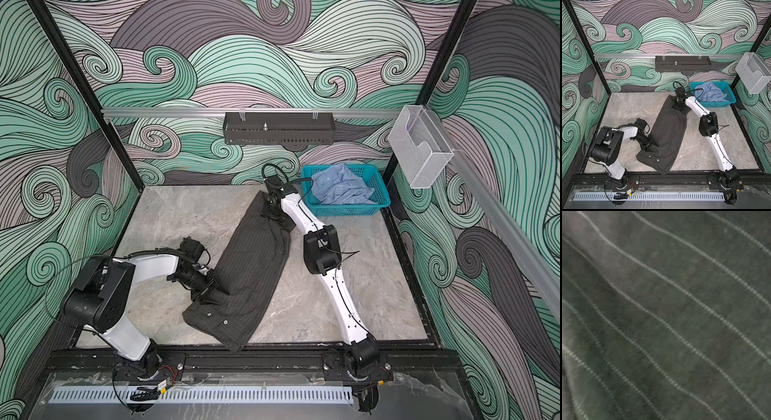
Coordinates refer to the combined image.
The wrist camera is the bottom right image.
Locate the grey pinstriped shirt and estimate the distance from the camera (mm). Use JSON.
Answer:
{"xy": [677, 320], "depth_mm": 99}

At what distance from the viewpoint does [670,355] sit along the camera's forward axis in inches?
4.00

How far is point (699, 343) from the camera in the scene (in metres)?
0.100

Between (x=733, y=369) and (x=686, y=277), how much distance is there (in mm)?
35

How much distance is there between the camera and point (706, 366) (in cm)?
10.1

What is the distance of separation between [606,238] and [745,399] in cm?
7.3

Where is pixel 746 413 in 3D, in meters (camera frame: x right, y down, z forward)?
(0.028, 0.034, 0.101)

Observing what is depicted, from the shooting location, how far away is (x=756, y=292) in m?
0.095

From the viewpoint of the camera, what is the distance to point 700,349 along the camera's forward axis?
0.100 m

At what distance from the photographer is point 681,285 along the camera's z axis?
0.097m

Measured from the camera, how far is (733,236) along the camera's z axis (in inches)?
3.71

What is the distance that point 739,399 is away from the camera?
3.96 inches

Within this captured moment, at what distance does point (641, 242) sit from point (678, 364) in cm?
4.3

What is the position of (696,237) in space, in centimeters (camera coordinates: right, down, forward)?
(0.9, -2.4, 9.4)

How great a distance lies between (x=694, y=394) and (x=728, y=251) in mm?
48
